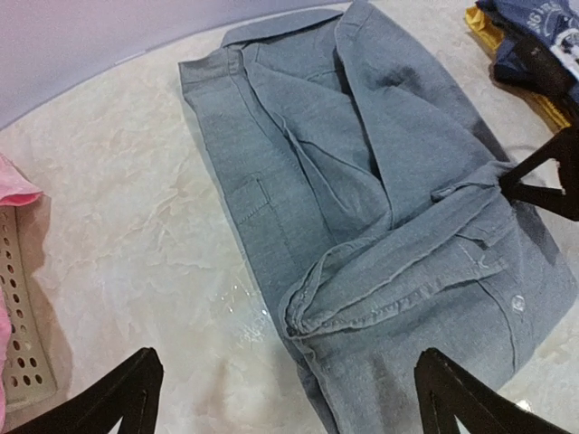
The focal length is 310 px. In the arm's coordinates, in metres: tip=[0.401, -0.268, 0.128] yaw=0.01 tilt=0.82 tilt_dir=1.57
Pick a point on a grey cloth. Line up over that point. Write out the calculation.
Grey cloth: at (358, 166)
Going straight down, the gripper lands at: (286, 349)
Gap right in the image ≈ 0.052 m
Gap up in the image ≈ 0.128 m
Image right, in the arm's axes = (cos(yaw), sin(yaw)) = (cos(0.01), sin(0.01)) = (1.000, 0.010)
Image up, in the arm's axes = (-sin(yaw), cos(yaw)) = (-0.010, 1.000)
Move = gap right × image right + gap up × image up = 0.052 × (1.000, 0.010) + 0.128 × (-0.010, 1.000) = (0.051, 0.129) m
Target = tip + move = (0.401, -0.268) + (0.051, 0.129) = (0.452, -0.139) m
Distance to move = √(0.051² + 0.129²) = 0.139 m
Already lined up (within 0.02 m)? 0.139 ≥ 0.02, so no
